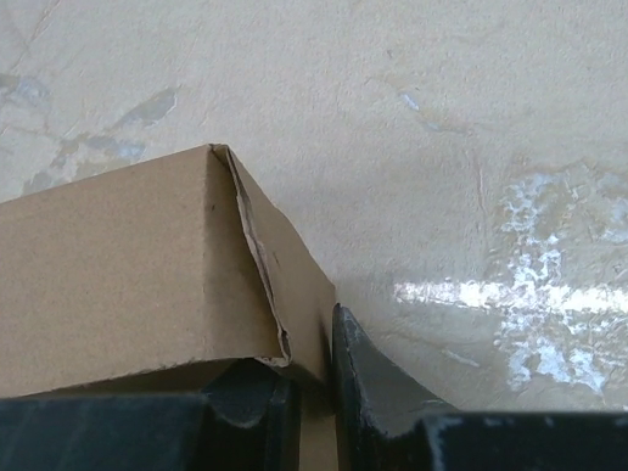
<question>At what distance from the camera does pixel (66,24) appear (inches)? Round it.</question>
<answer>10 in.</answer>
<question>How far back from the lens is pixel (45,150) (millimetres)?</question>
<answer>235 mm.</answer>
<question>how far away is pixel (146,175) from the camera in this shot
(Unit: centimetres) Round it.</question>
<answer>10 cm.</answer>
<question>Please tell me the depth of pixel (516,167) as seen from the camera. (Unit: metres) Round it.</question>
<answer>0.17 m.</answer>
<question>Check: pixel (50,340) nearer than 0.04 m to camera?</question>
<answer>No.</answer>
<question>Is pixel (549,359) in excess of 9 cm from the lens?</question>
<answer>Yes.</answer>
